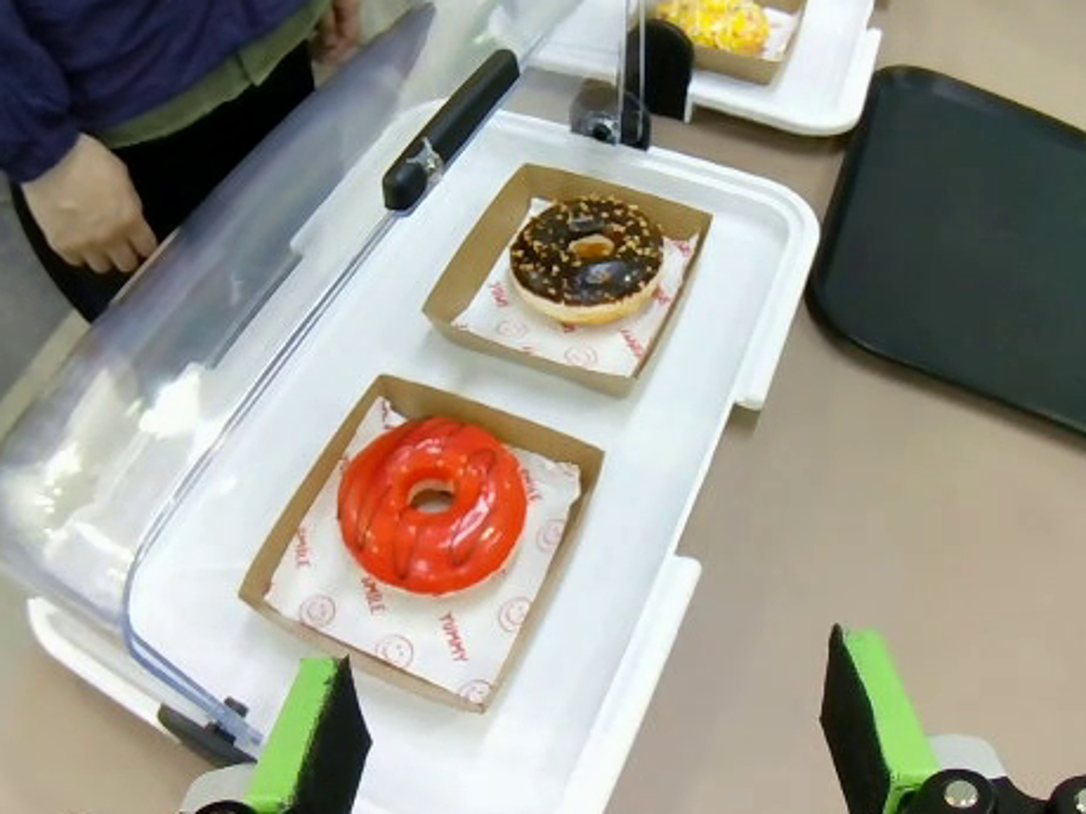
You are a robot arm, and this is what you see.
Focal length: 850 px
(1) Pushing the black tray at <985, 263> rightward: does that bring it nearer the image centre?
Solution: No.
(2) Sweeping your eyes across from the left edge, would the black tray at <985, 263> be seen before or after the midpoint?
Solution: After.
